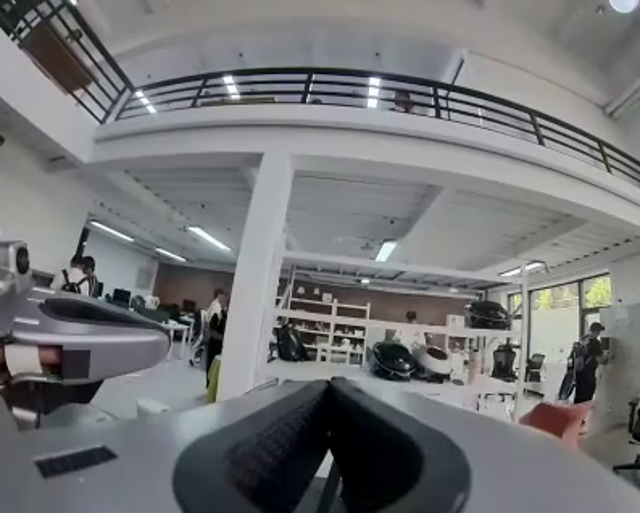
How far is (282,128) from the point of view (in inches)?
79.29

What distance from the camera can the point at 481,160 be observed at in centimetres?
184.2

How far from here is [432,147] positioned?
1890mm

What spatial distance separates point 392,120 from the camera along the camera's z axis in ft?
6.156

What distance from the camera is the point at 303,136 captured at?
6.510 ft

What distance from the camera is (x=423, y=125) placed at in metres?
1.851

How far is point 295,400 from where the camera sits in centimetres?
8.8

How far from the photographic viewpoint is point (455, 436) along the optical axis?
5.7 centimetres

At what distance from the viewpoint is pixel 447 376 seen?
4.963 feet

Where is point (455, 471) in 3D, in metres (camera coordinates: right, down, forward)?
(0.033, 0.054, 0.044)
